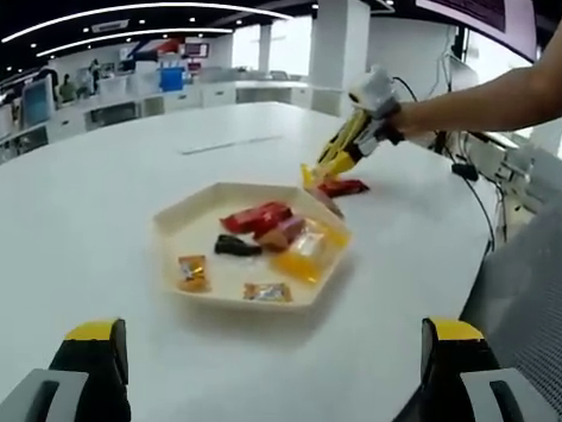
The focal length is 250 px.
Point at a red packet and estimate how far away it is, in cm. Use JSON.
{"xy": [256, 215], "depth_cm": 30.3}
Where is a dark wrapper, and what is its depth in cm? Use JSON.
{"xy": [234, 245], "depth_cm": 26.1}
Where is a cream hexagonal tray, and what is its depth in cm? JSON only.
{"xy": [194, 211], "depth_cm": 30.9}
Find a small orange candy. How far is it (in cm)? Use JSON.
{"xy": [194, 274], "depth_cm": 22.7}
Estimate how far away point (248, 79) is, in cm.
408.6
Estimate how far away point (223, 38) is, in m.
5.584
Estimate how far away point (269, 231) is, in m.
0.275
